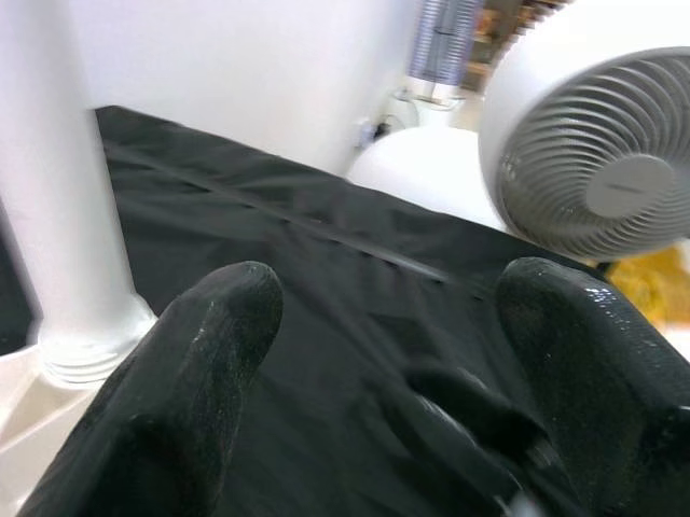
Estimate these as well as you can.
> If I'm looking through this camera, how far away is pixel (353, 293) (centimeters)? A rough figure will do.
Around 29 cm.
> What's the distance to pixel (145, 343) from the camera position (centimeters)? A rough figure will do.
Estimated at 7 cm.
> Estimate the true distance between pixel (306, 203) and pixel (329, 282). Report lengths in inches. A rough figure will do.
approx 5 in
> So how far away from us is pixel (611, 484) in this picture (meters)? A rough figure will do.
0.06 m or so.
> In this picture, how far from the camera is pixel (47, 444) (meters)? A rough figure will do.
Maybe 0.18 m.
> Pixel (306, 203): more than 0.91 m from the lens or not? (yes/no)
no
